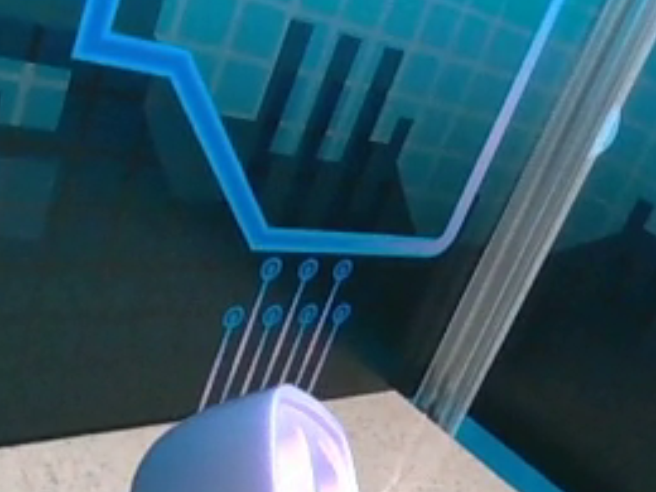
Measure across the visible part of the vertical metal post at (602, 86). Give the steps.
Physical size ≈ 5.1 cm
Opposite edges: (570, 71), (624, 97)
Size in the image = sqrt((624 - 570)^2 + (97 - 71)^2) = 60 px
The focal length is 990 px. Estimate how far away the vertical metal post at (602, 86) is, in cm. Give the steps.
Distance = focal length * physical size / size in the image = 990 * 5.1 / 60 = 84.2 cm
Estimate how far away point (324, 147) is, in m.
0.667
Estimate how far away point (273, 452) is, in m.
0.080
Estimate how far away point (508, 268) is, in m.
0.881
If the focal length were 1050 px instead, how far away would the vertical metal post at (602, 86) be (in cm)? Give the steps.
Distance = focal length * physical size / size in the image = 1050 * 5.1 / 60 = 89.2 cm
